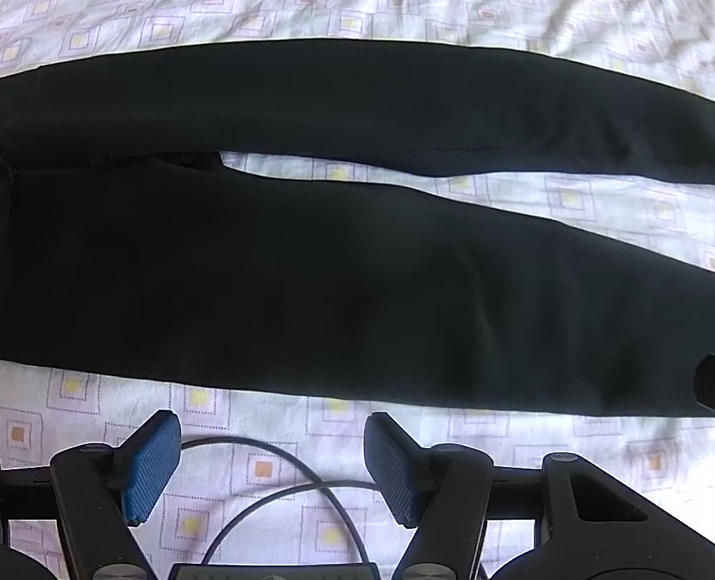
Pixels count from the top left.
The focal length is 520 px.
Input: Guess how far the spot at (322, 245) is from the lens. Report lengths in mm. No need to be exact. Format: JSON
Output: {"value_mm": 322}
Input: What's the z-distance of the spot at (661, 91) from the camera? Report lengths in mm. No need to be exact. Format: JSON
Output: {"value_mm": 398}
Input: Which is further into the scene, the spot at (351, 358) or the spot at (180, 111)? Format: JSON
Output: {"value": "spot at (180, 111)"}
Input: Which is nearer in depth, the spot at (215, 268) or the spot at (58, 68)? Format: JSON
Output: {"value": "spot at (215, 268)"}
